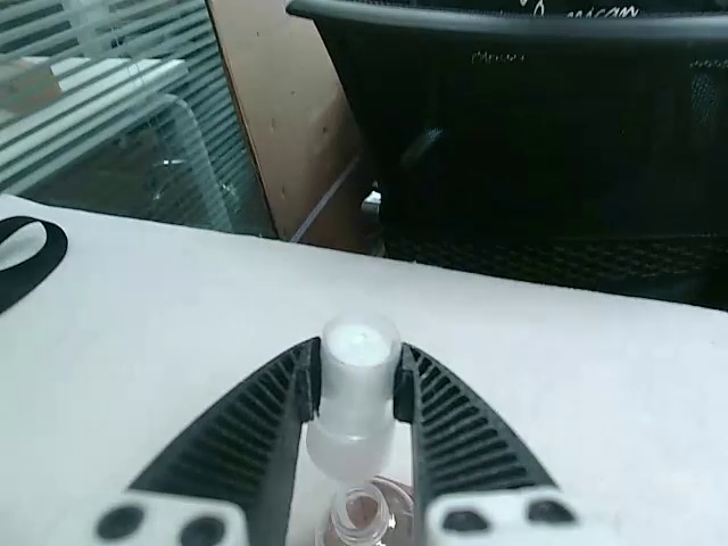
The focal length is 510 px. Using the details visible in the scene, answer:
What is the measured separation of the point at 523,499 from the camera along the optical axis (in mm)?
76

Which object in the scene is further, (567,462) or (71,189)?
(71,189)

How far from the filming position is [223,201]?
3.854 feet

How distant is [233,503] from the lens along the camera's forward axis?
7.7 cm

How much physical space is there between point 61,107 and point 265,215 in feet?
1.665

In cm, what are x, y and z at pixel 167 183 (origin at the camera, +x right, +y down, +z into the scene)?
(-41.4, -18.0, 103.3)

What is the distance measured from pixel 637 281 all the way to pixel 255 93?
2.764 ft

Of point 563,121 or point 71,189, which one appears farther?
point 71,189

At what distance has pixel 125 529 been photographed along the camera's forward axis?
6.7 cm

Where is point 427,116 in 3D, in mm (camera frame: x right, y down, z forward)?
(50, -148, 486)

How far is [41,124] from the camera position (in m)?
0.758

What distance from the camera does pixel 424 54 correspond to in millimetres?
413

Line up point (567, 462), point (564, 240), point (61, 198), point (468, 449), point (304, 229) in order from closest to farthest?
point (468, 449) → point (567, 462) → point (564, 240) → point (61, 198) → point (304, 229)

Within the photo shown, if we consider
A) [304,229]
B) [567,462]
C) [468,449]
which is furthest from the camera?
[304,229]

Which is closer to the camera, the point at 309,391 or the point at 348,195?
the point at 309,391

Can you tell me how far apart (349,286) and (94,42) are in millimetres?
666

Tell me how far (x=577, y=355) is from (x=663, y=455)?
0.082 meters

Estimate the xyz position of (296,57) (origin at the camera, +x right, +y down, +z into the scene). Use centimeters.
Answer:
(-18.3, -50.9, 121.2)

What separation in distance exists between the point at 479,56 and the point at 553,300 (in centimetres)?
19.6

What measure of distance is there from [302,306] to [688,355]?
0.945 feet

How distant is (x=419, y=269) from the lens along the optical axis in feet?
1.473

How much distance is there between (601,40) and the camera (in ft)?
1.133

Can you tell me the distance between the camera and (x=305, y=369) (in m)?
0.115
